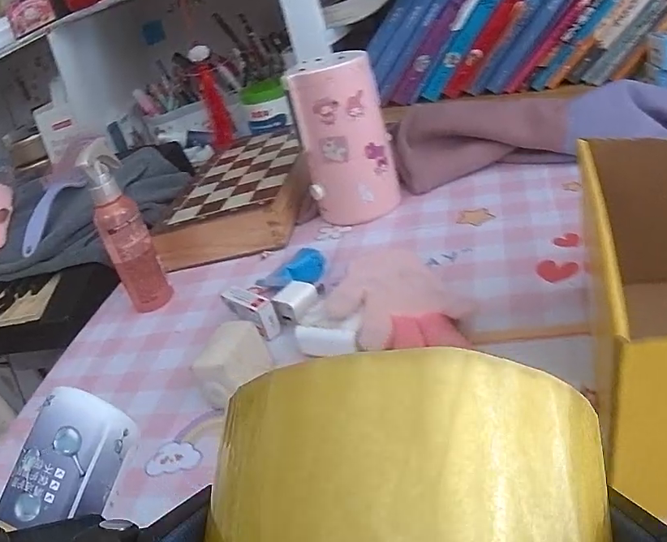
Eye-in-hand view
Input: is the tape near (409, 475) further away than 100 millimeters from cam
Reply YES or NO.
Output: NO
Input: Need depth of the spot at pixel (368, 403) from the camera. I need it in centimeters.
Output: The spot at pixel (368, 403) sits about 9.5 centimeters away.
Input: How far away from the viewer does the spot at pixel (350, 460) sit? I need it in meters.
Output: Estimated at 0.090 meters.
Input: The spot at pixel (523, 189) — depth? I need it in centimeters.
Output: It's 59.0 centimeters away.
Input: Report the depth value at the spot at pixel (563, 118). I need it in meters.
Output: Roughly 0.603 meters.
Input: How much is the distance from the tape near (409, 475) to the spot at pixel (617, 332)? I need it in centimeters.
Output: 15.2 centimeters
